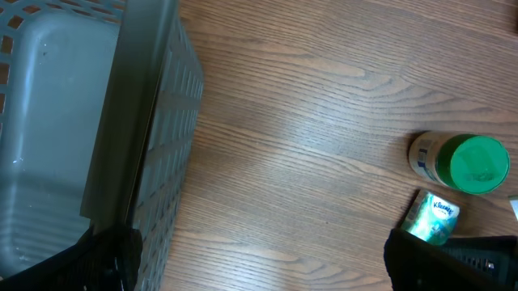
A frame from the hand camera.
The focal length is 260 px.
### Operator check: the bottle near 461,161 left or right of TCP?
Right

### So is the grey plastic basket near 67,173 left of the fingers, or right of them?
Left

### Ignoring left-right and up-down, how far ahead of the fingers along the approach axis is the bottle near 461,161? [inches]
7.1 in

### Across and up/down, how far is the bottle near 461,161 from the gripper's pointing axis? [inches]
8.7 in right / 2.7 in down

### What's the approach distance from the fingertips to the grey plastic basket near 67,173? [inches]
9.4 in

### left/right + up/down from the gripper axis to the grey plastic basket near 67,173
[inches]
10.6 in left / 4.8 in down

